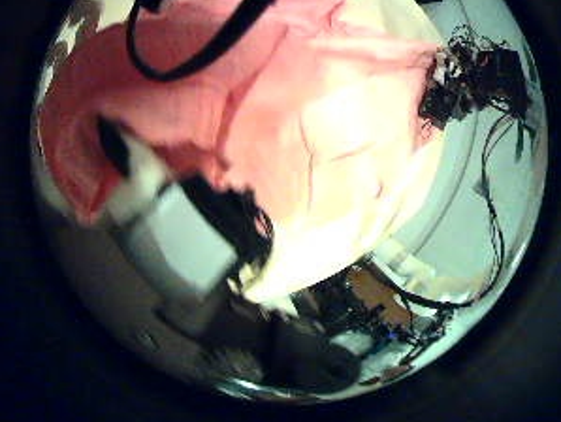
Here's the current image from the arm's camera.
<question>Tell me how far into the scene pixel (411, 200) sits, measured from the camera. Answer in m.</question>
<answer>0.408</answer>
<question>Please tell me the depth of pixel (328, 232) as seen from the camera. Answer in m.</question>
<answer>0.256</answer>
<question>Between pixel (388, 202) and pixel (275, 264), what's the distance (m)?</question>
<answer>0.283</answer>
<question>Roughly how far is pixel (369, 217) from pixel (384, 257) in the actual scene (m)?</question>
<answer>0.340</answer>
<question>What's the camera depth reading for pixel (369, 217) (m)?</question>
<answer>0.298</answer>
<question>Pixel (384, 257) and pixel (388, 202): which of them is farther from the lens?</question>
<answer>pixel (384, 257)</answer>
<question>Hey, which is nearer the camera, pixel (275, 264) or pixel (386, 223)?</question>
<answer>pixel (275, 264)</answer>
